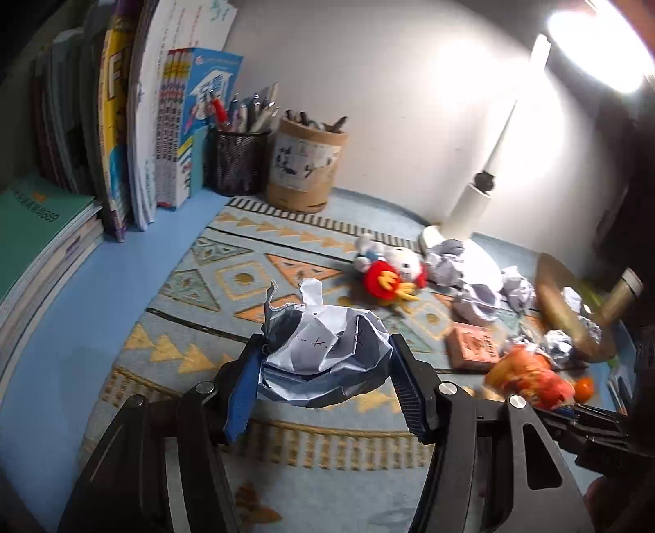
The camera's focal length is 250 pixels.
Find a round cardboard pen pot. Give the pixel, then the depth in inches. x=305, y=164, 12 in
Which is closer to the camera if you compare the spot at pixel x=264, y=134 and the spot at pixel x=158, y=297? The spot at pixel x=158, y=297
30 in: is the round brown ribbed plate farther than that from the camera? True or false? Not found
